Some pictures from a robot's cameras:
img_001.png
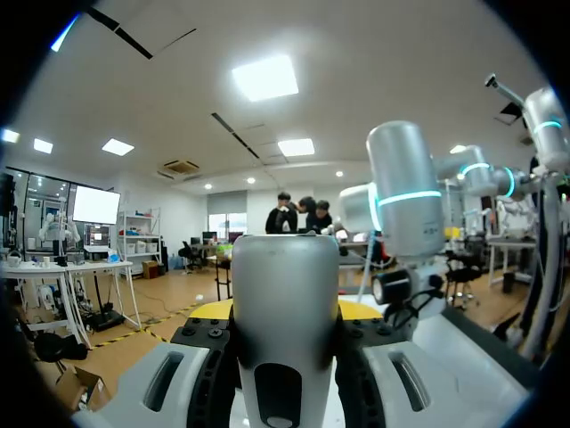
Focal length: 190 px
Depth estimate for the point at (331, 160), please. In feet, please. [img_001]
About 13.1ft

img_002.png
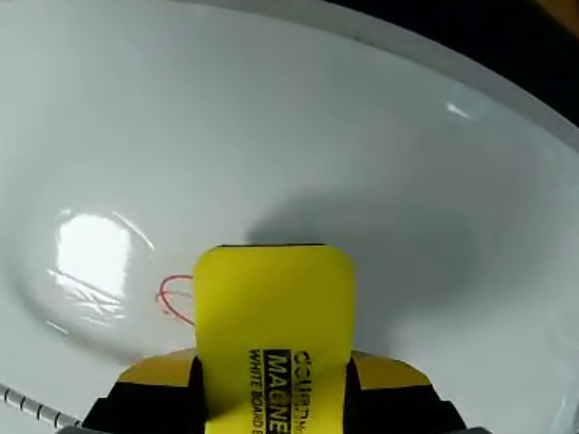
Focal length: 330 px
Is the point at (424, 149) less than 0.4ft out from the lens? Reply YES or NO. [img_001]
NO

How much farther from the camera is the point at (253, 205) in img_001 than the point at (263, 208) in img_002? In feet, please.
17.1ft

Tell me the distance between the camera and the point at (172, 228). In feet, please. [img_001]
About 15.1ft

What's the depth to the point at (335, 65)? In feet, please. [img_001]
About 4.6ft

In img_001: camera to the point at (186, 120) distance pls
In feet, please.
About 6.9ft

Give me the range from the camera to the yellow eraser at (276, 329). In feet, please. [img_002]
About 0.3ft

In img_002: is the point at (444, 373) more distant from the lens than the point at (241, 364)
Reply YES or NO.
YES

